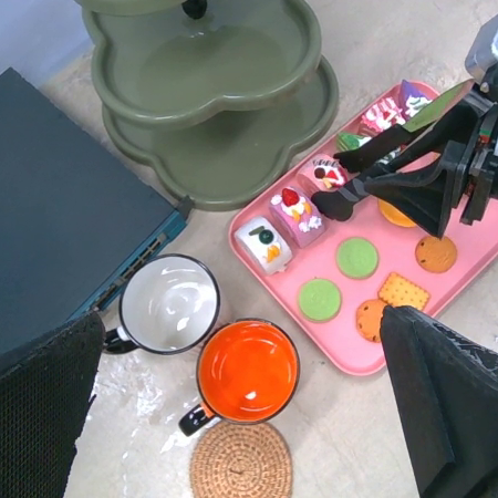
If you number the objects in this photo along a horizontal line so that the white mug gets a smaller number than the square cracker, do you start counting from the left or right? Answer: left
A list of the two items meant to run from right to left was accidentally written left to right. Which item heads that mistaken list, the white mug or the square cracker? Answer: the white mug
